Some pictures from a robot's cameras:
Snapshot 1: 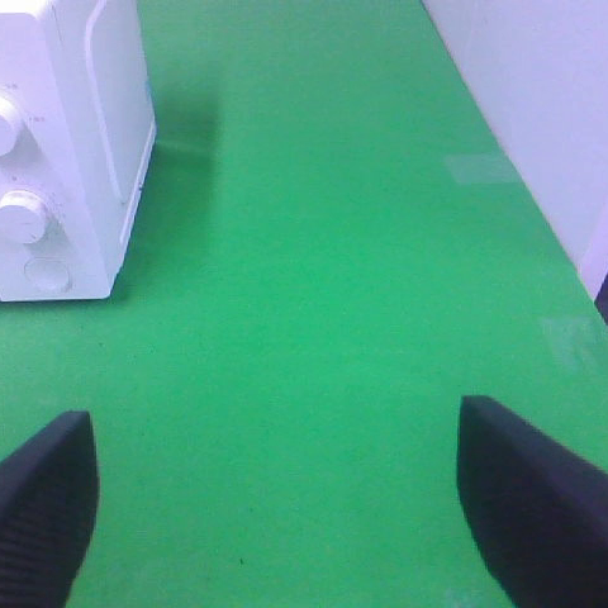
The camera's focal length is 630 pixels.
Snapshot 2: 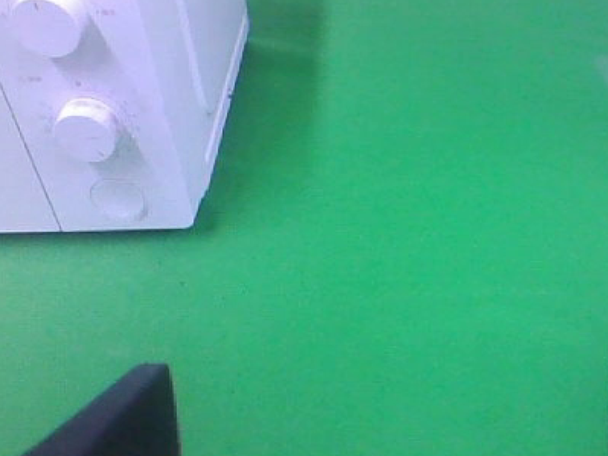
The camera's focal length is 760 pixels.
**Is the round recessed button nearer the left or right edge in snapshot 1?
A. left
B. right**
A.

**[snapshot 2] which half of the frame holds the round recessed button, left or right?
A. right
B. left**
B.

